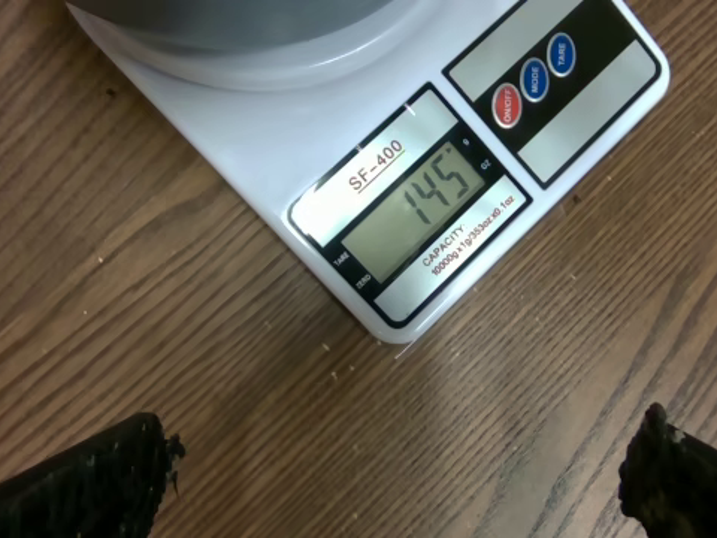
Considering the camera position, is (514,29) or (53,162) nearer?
(514,29)

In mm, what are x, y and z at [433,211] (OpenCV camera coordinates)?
(26, -20, 166)

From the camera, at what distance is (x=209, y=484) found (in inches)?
6.97

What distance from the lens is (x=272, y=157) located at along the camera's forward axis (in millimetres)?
165

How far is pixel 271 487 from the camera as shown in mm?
176

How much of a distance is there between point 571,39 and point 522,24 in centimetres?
1.9

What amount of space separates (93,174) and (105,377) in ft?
0.242

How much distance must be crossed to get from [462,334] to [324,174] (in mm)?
77

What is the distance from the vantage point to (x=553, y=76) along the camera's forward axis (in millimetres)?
168

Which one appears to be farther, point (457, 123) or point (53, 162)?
point (53, 162)

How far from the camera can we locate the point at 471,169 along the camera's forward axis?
6.56 inches

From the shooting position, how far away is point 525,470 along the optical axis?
175 millimetres

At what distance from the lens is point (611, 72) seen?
170mm

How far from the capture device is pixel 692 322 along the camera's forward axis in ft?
0.585

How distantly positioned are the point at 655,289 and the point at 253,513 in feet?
0.567

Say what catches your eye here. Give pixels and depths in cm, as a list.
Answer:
- scale (317, 136): 16.5 cm

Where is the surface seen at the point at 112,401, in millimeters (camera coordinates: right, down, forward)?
(-86, 47, 180)
